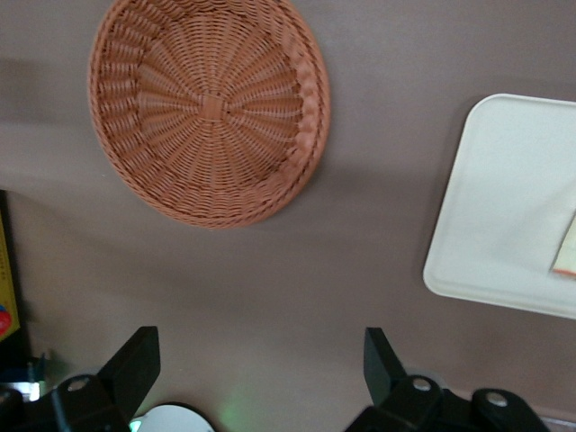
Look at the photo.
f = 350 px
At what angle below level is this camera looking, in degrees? 69
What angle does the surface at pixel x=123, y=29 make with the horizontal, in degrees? 62
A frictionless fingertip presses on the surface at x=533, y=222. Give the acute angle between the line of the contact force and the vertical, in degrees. 0
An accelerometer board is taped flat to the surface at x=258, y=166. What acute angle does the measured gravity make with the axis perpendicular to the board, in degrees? 2
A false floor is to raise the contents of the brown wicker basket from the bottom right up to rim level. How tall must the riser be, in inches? 1.7
